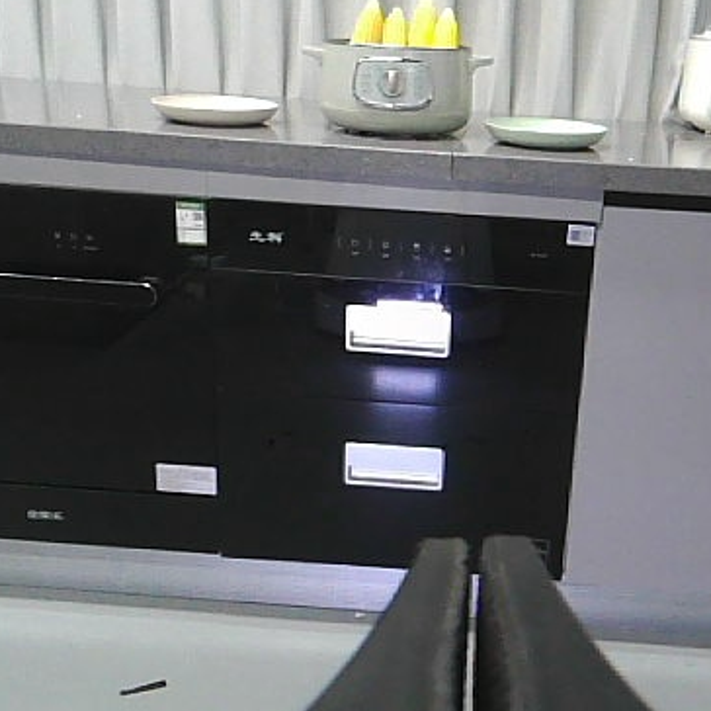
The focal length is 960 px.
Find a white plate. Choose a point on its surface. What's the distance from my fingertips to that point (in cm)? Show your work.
Where the fingertips would meet: at (478, 610), depth: about 12.0 cm
White plate: at (190, 106), depth: about 150.3 cm
Ahead = object depth - fingertip depth = 150.3 - 12.0 = 138.3 cm
Right of the fingertips: about -44.5 cm
Down from the fingertips: about -43.9 cm
Distance = sqrt(ahead^2 + right^2 + down^2) = sqrt(138.3^2 + (-44.5)^2 + (-43.9)^2) = 151.8 cm
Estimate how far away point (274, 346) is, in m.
1.53
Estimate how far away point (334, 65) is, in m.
1.50
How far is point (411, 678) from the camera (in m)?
0.08
